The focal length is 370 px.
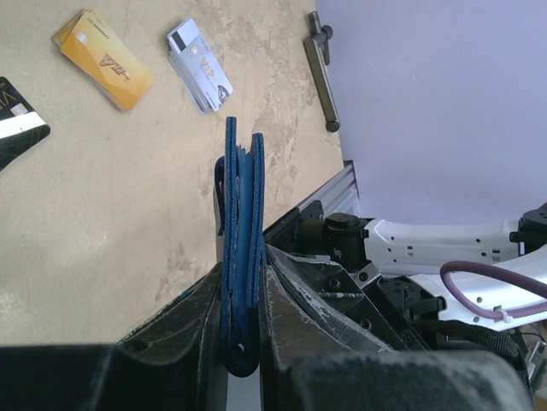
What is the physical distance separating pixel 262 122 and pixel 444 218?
1.577ft

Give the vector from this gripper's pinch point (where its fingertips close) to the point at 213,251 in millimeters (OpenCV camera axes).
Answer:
(-73, 38, 361)

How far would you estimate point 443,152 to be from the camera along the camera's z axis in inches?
30.10

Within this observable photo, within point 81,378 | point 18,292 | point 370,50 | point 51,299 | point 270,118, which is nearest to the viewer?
point 81,378

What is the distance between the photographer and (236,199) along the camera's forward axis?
11.8cm

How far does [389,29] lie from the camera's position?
0.724m

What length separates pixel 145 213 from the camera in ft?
1.372

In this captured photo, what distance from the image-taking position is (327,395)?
3.0 cm

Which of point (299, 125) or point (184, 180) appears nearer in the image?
point (184, 180)

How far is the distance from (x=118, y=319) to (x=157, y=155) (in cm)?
19.0

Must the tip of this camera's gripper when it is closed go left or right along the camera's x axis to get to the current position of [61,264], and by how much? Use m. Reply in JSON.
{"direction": "left", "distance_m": 0.189}

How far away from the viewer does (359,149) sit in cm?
86.1

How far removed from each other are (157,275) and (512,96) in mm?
671

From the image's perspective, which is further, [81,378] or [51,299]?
[51,299]

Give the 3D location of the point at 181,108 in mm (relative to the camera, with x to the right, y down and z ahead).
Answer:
(-117, -123, 464)

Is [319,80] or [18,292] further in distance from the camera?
[319,80]

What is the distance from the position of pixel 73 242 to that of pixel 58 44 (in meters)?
0.186

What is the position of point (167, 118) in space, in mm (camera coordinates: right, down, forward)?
(-129, -106, 445)

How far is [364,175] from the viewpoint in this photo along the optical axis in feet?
2.892

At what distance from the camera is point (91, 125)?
14.38 inches

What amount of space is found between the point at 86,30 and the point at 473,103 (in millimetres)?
660

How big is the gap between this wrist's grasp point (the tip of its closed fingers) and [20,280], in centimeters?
26.7

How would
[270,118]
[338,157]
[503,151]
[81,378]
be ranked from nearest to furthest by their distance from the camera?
[81,378] → [270,118] → [503,151] → [338,157]

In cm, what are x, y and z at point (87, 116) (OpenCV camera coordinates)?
(-18.7, -8.9, 36.2)

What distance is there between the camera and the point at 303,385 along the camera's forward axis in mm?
31

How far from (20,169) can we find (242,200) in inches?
11.29

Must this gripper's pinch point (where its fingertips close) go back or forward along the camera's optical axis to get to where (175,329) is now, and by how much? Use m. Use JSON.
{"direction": "back", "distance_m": 0.068}
